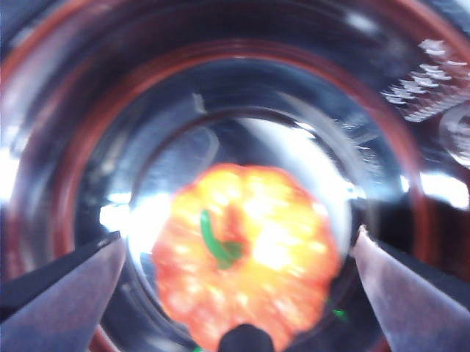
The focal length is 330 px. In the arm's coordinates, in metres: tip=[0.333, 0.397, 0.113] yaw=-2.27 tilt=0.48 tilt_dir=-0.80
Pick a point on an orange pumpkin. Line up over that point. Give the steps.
Orange pumpkin: at (250, 265)
Where the gripper would land: (240, 238)
Offset right in the image ~ 0.003 m
Offset up in the image ~ -0.009 m
Image right, in the arm's axes = (cos(yaw), sin(yaw)) = (cos(-2.27), sin(-2.27)) = (-0.644, -0.765)
Image up, in the arm's axes = (-sin(yaw), cos(yaw)) = (0.765, -0.644)
Move = offset right * image right + offset up * image up = 0.003 * (-0.644, -0.765) + (-0.009) * (0.765, -0.644) = (-0.009, 0.004) m
Goal = tip + move = (0.333, 0.397) + (-0.009, 0.004) = (0.324, 0.401) m
Distance to move = sqrt((-0.009)**2 + 0.004**2) = 0.010 m
Lined up before moving (within 0.02 m)? 0.010 < 0.02, so yes
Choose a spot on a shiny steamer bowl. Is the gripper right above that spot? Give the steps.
Shiny steamer bowl: at (382, 88)
Where the gripper would land: (240, 238)
Offset right in the image ~ 0.065 m
Offset up in the image ~ 0.069 m
Image right, in the arm's axes = (cos(yaw), sin(yaw)) = (cos(-2.27), sin(-2.27)) = (-0.644, -0.765)
Image up, in the arm's axes = (-sin(yaw), cos(yaw)) = (0.765, -0.644)
Move = offset right * image right + offset up * image up = 0.065 * (-0.644, -0.765) + 0.069 * (0.765, -0.644) = (0.011, -0.094) m
Goal = tip + move = (0.333, 0.397) + (0.011, -0.094) = (0.344, 0.303) m
Distance to move = sqrt(0.011**2 + (-0.094)**2) = 0.095 m
Lined up (within 0.02 m)? 0.095 >= 0.02, so no
